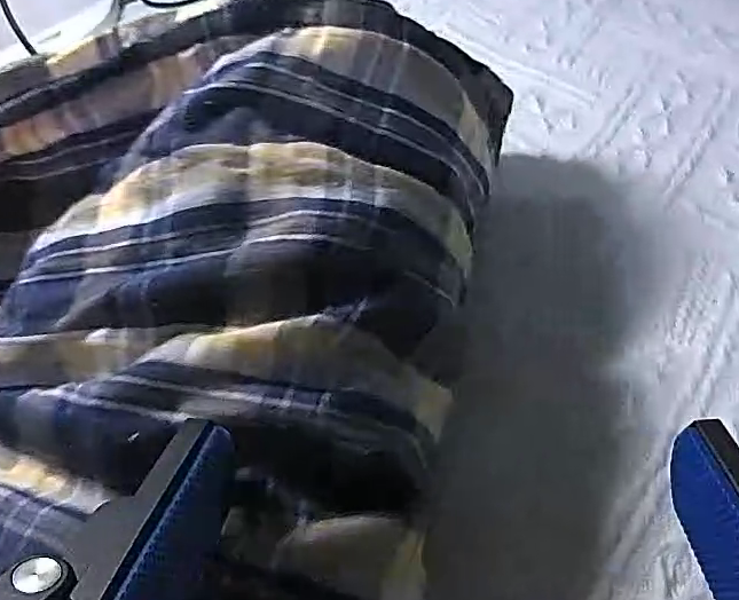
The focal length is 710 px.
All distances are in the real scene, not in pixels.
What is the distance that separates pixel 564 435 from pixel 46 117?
6.34 inches

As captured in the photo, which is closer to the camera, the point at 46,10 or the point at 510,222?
the point at 510,222

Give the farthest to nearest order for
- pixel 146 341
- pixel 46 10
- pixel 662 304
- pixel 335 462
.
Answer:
pixel 46 10 > pixel 662 304 > pixel 146 341 > pixel 335 462

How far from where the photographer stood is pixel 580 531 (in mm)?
137

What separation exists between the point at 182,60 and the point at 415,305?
9.1 centimetres

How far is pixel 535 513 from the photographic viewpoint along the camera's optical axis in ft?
0.470

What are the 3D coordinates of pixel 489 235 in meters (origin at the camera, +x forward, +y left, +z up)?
(0.198, -0.034, 0.018)

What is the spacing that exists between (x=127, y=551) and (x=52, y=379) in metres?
0.082

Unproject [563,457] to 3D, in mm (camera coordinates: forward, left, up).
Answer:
(149, -42, -35)

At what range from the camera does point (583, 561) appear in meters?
0.133

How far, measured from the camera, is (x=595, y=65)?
23.4cm

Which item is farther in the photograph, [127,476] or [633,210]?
[633,210]

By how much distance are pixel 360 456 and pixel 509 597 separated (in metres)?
0.045

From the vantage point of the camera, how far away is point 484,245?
19.6cm

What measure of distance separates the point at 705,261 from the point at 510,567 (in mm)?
92

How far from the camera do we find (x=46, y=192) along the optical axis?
18.8cm

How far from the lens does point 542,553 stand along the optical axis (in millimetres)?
137

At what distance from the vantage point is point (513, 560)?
13.8 centimetres

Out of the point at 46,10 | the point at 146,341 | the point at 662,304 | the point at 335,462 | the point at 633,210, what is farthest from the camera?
the point at 46,10

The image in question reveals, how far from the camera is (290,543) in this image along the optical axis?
0.115 m

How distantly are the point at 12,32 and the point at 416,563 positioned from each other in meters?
0.422

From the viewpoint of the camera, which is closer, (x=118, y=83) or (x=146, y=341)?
(x=146, y=341)

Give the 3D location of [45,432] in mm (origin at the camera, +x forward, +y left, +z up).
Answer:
(140, 70, -29)
